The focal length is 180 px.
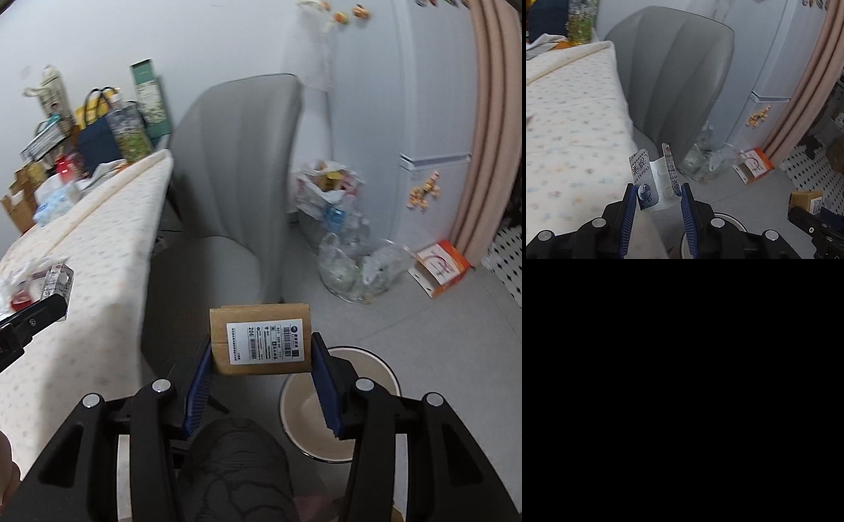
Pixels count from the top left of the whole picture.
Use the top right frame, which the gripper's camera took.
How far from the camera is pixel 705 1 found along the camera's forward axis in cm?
93.9

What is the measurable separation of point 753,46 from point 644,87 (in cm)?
64.1

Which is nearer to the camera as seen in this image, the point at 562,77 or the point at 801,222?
the point at 801,222

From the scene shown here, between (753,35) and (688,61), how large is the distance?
573mm

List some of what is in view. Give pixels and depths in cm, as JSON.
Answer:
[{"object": "blister pack", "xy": [654, 178], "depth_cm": 11.5}, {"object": "counter", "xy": [544, 178], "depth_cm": 15.5}]

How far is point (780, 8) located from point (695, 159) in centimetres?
95.3

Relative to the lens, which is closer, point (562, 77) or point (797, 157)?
point (562, 77)

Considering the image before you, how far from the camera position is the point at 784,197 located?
4.035 ft

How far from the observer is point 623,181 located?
19.0 cm

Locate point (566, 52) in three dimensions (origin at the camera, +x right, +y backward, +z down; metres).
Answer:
(-0.287, -0.361, -0.204)

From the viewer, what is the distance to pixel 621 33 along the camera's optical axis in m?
0.564

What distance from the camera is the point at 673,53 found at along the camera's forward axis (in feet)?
1.823

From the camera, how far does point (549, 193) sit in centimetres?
14.5

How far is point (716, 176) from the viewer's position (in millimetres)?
1127

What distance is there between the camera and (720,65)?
17.01 inches

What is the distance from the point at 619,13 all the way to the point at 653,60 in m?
0.519

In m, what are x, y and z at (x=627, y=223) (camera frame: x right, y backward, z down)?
(-0.027, -0.077, 0.045)

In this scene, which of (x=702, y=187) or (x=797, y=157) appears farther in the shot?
(x=797, y=157)
